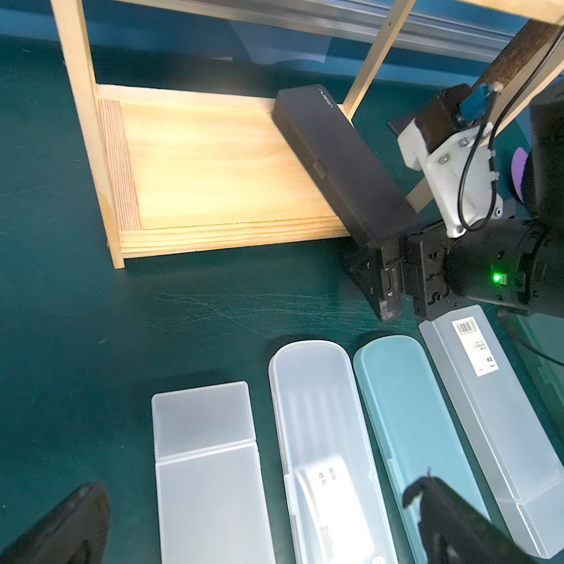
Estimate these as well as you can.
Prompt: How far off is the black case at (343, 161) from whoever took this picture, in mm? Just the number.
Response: 326

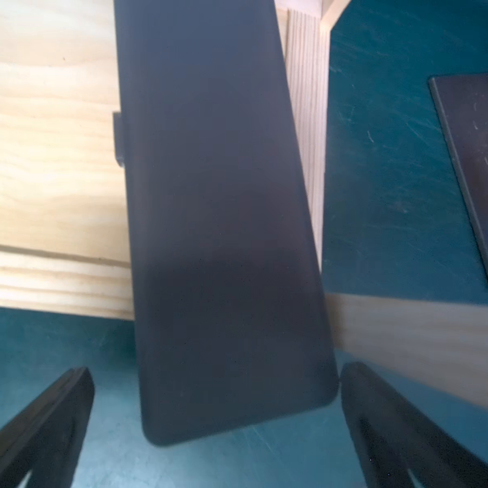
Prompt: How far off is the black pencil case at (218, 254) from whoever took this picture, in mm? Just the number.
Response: 105

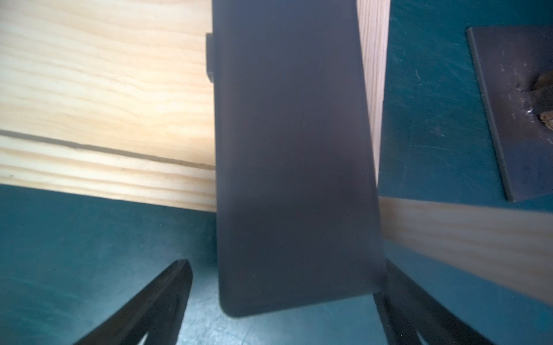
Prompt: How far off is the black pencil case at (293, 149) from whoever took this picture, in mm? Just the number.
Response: 90

